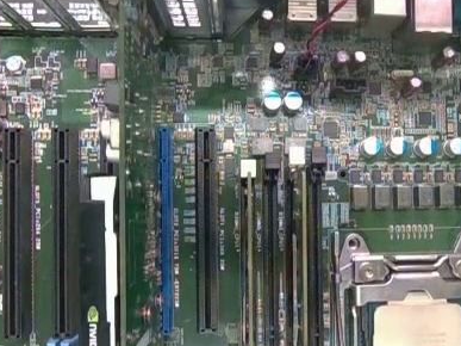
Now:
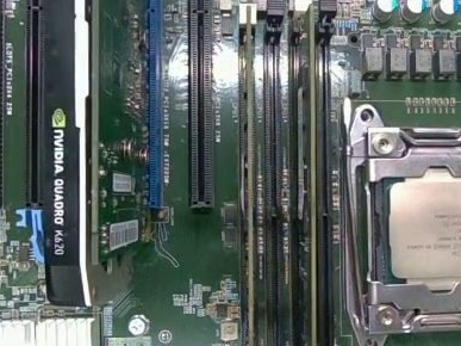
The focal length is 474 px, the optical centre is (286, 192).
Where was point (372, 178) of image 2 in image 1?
[358, 303]
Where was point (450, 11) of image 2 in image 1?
[428, 152]
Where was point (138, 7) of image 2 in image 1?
[153, 173]
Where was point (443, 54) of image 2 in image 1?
[422, 189]
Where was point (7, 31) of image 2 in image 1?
[36, 175]
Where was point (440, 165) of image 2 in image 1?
[418, 289]
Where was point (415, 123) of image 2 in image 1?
[397, 248]
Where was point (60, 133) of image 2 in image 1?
[94, 326]
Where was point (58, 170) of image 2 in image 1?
out of view
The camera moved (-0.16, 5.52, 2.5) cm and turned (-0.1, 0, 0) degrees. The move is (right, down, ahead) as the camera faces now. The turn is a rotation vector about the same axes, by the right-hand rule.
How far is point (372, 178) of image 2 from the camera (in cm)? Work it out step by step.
In image 1: (358, 303)
Lens distortion: small
Corrected for the turn = (358, 303) rotated by (0.1, 0, 0) degrees = (358, 302)
Disparity in y = 302 - 178 = 124 px
Pixels from centre = 302 - 192 = 110 px
Depth = (focal length · move down - pixels from centre · move ahead) / disparity = (474 · 5.52 - 110 · 2.5) / 124 = (2616.48 - 275) / 124 = 2341.48 / 124 = 18.9 cm
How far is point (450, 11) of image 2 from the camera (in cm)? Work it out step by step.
In image 1: (428, 152)
Lens distortion: small
Corrected for the turn = (428, 152) rotated by (0.1, 0, 0) degrees = (428, 151)
Disparity in y = 151 - 11 = 140 px
Pixels from centre = 151 - 192 = -41 px
Depth = (focal length · move down - pixels from centre · move ahead) / disparity = (474 · 5.52 - (-41) · 2.5) / 140 = (2616.48 - (-102.5)) / 140 = 2718.98 / 140 = 19.4 cm
